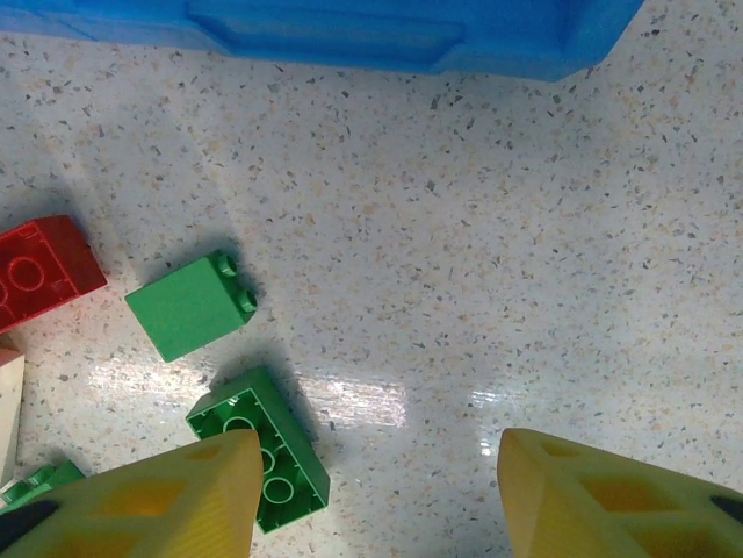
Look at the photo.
Is a green brick visible?
Yes
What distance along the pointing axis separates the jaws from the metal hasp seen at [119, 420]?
Not in view
